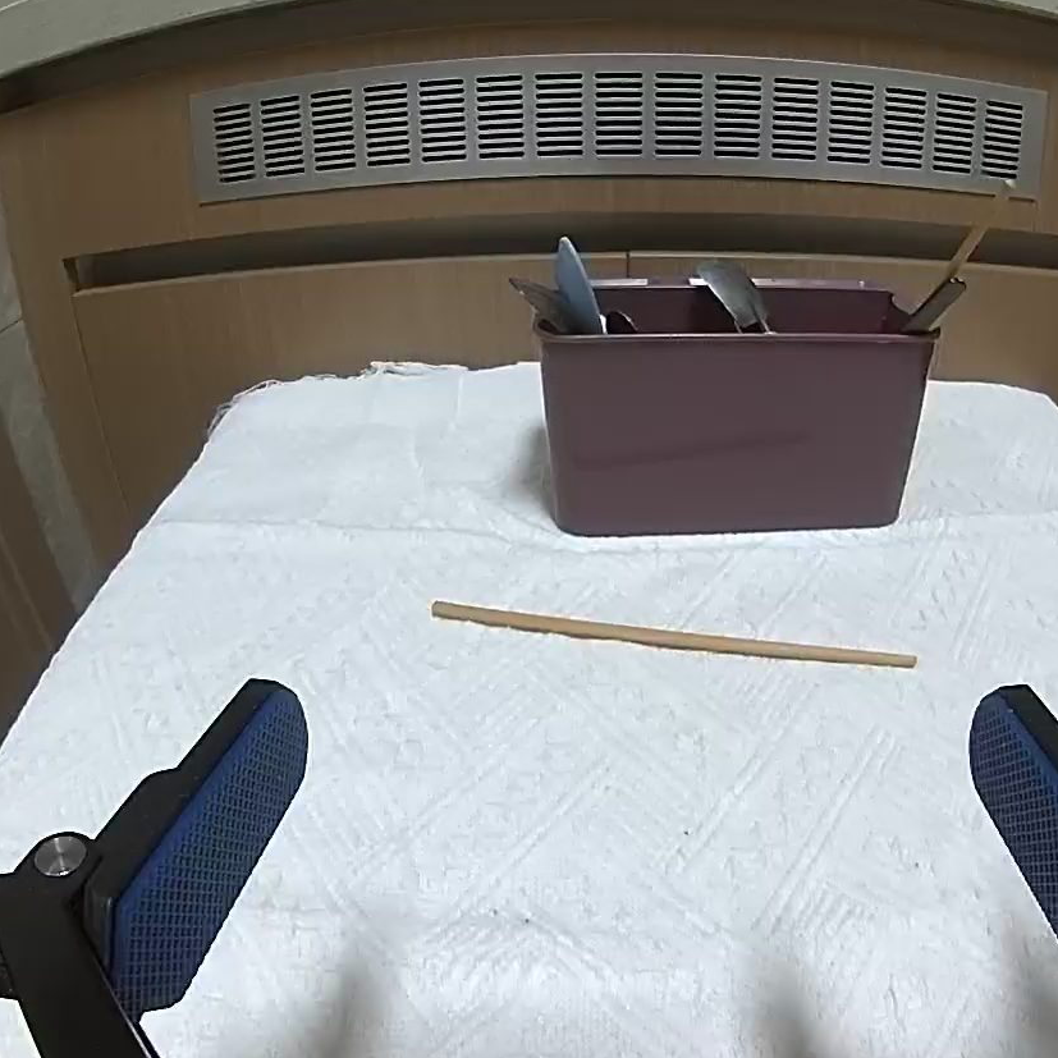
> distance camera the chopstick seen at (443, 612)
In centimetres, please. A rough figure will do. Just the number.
33
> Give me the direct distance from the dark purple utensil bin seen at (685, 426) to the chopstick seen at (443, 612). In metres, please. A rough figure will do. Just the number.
0.14
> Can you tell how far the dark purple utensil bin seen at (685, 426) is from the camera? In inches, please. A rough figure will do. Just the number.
14
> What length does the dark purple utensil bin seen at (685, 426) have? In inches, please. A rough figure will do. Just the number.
7
